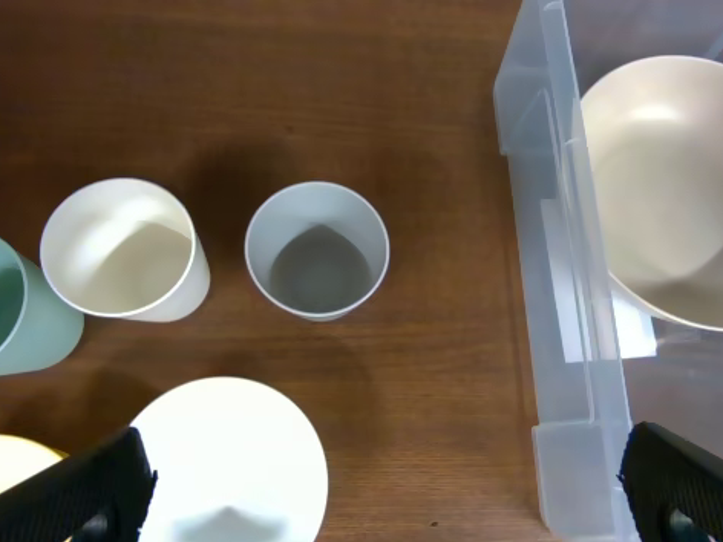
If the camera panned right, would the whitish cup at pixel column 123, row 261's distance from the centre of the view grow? yes
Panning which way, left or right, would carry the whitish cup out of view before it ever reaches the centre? right
